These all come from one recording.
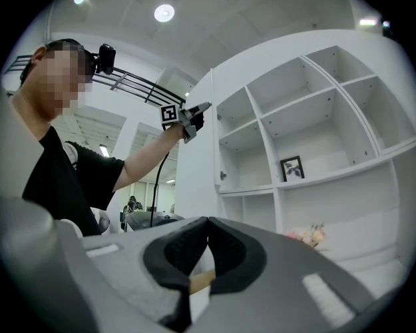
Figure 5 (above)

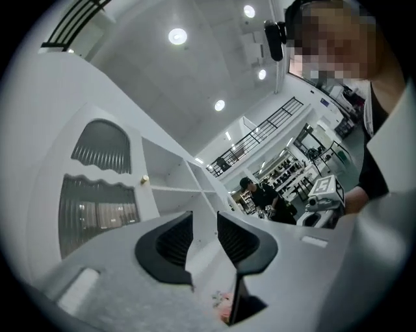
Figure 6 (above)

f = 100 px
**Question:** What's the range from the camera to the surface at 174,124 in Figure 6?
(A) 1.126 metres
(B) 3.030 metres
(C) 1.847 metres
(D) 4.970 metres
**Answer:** (D)

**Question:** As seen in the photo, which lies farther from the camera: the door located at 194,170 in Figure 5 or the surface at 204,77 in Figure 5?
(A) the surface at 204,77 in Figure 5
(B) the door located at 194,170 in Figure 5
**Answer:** (A)

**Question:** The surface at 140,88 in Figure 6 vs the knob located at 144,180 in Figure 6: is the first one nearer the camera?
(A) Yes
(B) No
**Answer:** (B)

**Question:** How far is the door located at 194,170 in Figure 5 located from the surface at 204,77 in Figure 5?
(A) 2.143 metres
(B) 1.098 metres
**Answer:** (A)

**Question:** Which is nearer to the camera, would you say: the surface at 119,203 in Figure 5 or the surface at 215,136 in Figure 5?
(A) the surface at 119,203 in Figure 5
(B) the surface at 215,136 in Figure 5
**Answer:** (B)

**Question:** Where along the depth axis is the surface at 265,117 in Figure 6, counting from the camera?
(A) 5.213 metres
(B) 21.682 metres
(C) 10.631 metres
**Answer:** (A)

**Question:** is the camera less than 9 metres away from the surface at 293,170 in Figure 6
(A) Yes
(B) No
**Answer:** (A)

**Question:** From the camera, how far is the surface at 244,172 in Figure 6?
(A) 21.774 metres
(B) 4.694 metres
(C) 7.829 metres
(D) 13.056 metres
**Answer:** (B)

